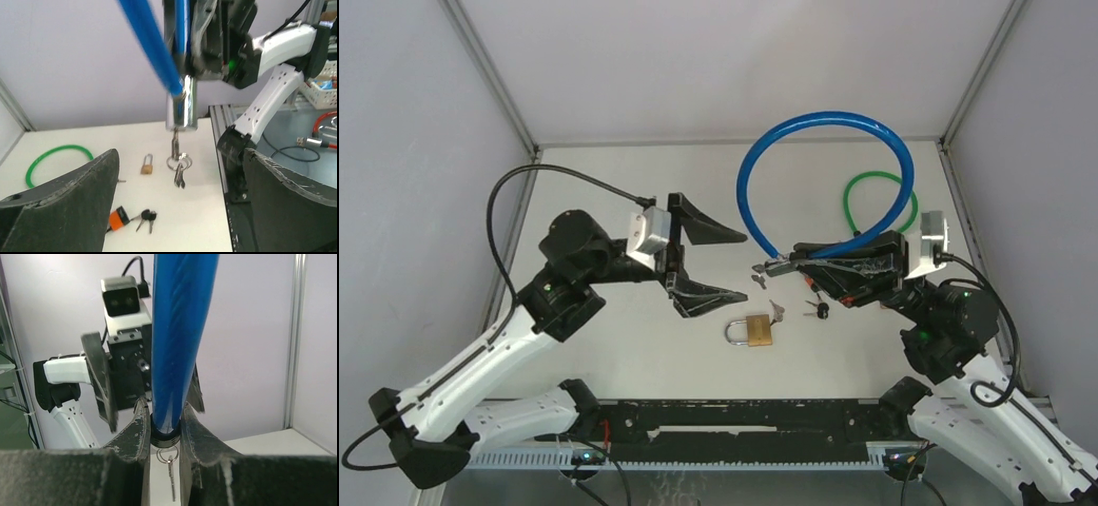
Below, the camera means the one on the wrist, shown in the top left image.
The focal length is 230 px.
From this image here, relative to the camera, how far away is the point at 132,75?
2.573 feet

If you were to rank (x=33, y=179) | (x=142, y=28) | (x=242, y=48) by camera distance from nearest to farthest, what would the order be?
(x=142, y=28)
(x=242, y=48)
(x=33, y=179)

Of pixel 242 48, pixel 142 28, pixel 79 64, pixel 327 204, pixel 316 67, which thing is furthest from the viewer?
pixel 79 64

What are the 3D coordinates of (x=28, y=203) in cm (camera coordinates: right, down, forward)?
(-4.0, 2.2, 6.7)

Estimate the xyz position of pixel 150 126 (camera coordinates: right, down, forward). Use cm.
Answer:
(-6.4, 0.3, 82.2)

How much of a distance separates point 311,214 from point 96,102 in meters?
0.862

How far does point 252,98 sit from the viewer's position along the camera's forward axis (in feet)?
2.726

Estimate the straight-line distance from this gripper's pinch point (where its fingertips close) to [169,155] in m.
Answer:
0.561

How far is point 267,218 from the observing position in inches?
3.87

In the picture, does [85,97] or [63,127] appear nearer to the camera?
[85,97]

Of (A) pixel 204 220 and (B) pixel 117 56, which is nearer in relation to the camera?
(A) pixel 204 220

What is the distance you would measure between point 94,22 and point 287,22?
52.4 centimetres

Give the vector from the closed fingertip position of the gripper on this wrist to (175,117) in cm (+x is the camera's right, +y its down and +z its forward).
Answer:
(-0.3, -2.5, 1.5)

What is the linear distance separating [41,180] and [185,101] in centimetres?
68.6

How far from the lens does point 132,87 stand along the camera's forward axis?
817mm

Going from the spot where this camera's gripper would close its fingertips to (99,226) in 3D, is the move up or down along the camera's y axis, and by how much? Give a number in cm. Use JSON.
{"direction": "down", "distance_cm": 2.9}

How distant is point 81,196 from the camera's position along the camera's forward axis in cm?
9.1

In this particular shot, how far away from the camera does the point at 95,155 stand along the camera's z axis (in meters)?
0.749

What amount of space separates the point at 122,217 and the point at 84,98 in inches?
19.04

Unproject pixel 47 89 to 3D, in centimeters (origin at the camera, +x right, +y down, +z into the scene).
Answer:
(-43.0, -12.8, 83.1)

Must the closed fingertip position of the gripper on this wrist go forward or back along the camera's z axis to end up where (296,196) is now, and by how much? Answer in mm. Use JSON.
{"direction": "back", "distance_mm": 76}

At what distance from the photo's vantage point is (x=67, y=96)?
846 mm

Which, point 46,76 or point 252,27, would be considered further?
point 46,76

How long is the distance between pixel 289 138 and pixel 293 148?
0.042m

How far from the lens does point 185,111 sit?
164 mm

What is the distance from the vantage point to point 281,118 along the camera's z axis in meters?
0.756

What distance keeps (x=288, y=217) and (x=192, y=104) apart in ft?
0.345
